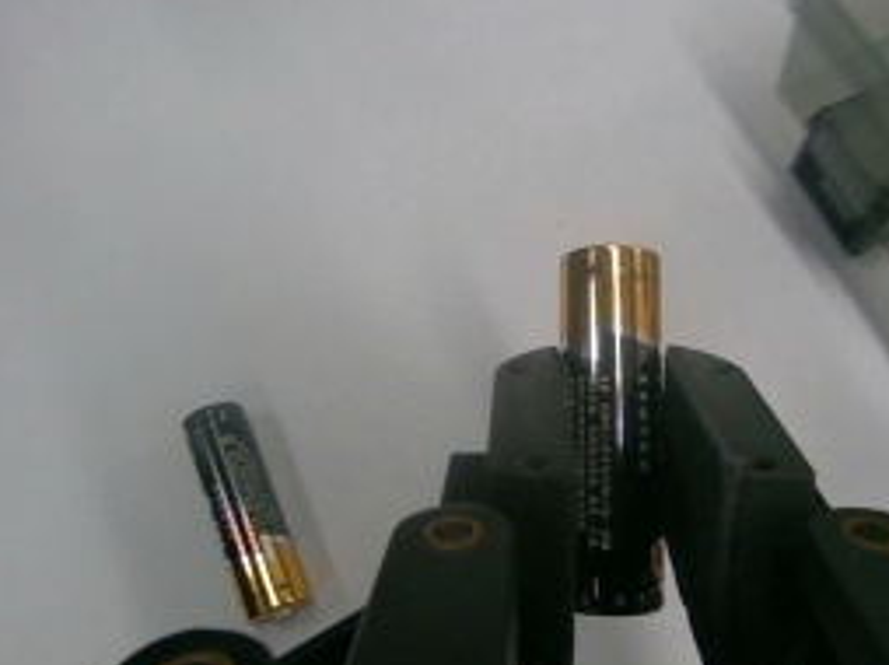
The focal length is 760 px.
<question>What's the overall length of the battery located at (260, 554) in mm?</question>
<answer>Approx. 49 millimetres</answer>
